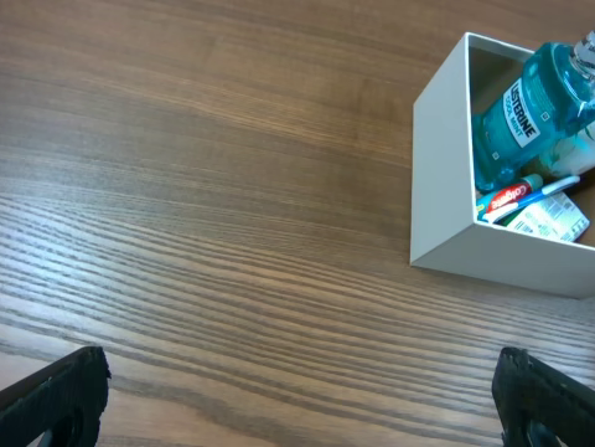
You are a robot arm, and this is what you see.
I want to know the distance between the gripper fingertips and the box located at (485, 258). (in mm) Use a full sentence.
From the fingertips, the distance to the box comes to 273mm.
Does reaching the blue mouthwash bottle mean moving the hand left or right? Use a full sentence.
Relative to my fingers, the blue mouthwash bottle is on my right.
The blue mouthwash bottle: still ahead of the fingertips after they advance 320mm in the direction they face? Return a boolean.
False
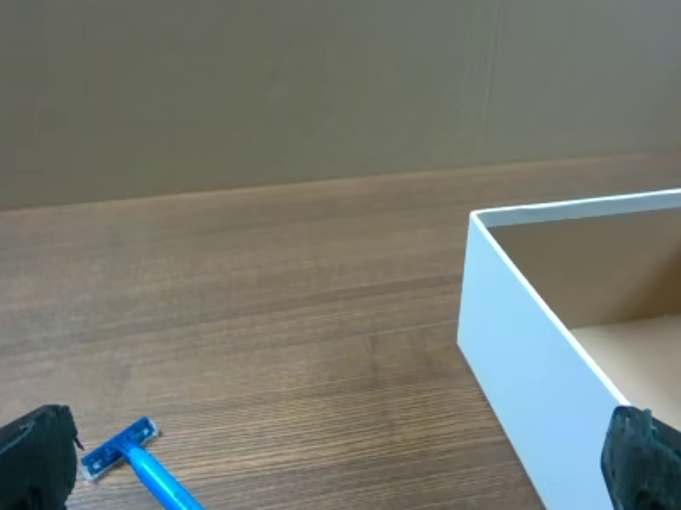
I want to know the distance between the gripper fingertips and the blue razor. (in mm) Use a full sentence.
From the fingertips, the distance to the blue razor comes to 246mm.
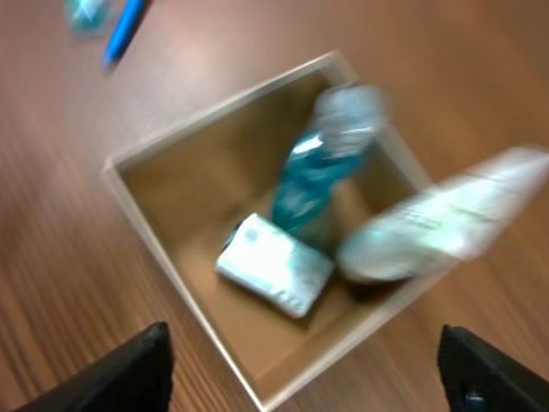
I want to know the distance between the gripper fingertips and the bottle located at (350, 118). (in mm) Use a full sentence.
From the fingertips, the distance to the bottle located at (350, 118) comes to 126mm.
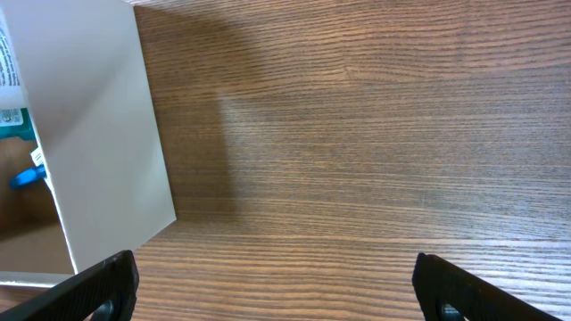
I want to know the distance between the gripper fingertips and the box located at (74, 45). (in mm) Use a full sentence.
From the fingertips, the distance to the box comes to 183mm.
